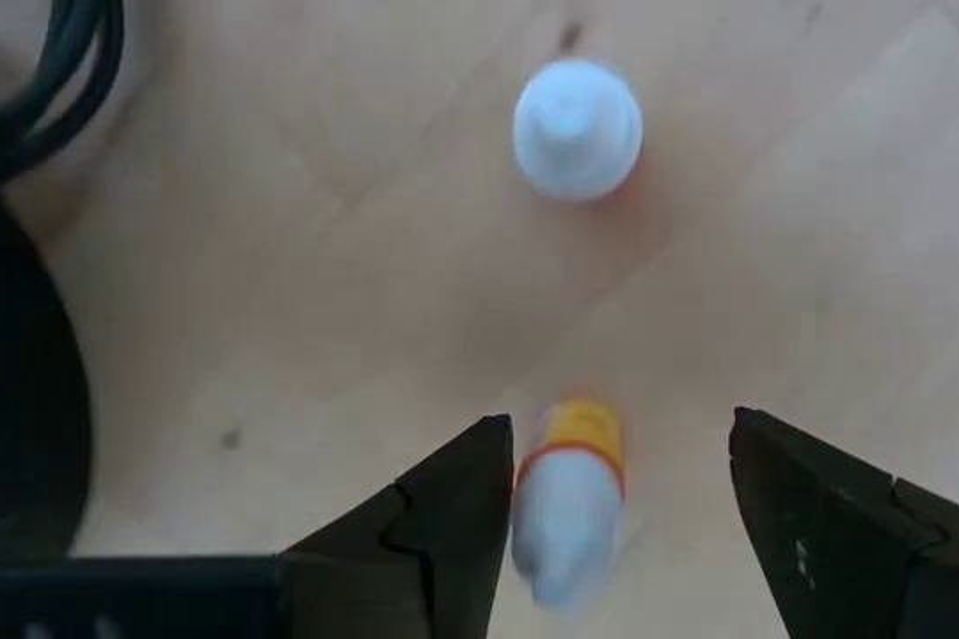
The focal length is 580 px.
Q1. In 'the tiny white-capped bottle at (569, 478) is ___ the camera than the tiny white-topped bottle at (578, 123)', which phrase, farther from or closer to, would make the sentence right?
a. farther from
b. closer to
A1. a

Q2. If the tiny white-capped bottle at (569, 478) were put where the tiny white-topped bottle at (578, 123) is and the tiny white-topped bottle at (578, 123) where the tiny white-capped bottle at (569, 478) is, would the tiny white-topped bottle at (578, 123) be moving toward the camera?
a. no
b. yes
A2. a

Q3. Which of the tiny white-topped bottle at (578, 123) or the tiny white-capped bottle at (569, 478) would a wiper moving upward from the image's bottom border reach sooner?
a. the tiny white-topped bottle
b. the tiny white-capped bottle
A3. b

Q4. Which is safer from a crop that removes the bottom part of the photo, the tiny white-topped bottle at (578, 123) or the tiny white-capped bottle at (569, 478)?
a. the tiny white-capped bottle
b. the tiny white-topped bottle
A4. b

